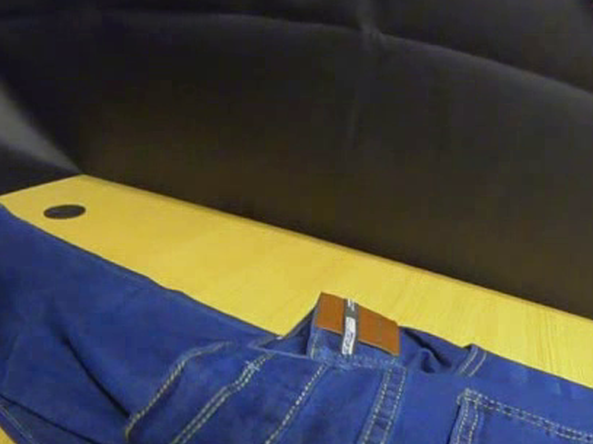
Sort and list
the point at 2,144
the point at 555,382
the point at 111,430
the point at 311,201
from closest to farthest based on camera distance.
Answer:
1. the point at 111,430
2. the point at 555,382
3. the point at 311,201
4. the point at 2,144

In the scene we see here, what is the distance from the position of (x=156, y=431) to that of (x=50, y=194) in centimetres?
55.3

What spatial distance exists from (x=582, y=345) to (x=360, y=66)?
1.188ft

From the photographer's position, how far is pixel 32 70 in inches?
23.92

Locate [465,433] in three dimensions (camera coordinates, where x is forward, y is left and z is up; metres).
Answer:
(0.183, -0.077, -0.109)

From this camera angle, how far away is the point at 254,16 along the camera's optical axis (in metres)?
0.429

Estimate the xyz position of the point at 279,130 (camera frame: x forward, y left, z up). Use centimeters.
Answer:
(48.7, 1.9, 11.1)

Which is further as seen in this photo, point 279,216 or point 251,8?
point 279,216

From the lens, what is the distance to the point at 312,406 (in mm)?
189

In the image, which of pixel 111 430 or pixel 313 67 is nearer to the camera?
pixel 111 430

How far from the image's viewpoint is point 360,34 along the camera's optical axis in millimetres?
395

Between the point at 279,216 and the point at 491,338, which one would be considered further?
the point at 279,216

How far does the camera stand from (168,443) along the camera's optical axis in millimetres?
172

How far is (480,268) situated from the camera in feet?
1.495

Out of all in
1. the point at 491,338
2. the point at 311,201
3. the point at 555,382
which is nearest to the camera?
the point at 555,382

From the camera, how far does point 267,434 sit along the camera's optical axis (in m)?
0.176

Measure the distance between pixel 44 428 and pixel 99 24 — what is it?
0.535 metres

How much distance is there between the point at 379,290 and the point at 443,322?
0.074 m

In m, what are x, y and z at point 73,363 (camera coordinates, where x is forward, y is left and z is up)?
(0.226, 0.125, -0.083)

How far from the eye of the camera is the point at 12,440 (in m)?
0.186

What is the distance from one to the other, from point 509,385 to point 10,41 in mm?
810

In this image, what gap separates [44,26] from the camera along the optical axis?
1.811 feet

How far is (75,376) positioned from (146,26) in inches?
17.71
